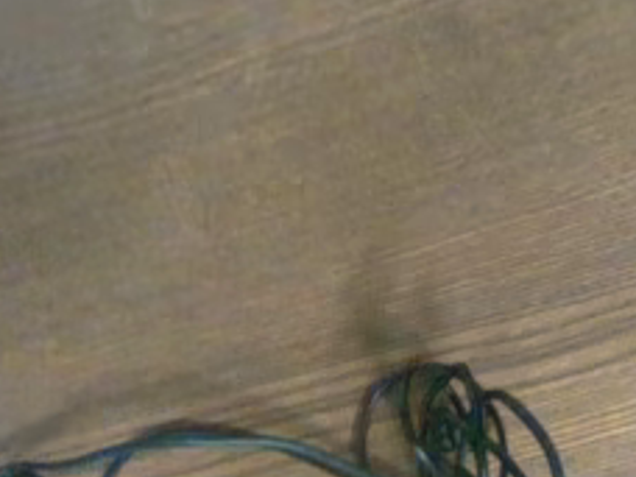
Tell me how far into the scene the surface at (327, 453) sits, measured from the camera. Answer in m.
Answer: The surface at (327, 453) lies at roughly 0.393 meters from the camera.
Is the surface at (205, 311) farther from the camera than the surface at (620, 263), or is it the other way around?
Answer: Of the surface at (205, 311) and the surface at (620, 263), the more remote from the camera is the surface at (205, 311).
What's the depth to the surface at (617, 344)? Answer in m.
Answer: The distance between the lens and the surface at (617, 344) is 0.357 meters.
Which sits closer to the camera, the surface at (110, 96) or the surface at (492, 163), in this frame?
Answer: Between the surface at (110, 96) and the surface at (492, 163), the lens is nearest to the surface at (492, 163).
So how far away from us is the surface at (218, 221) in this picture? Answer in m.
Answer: The surface at (218, 221) appears at a camera distance of 0.420 meters.
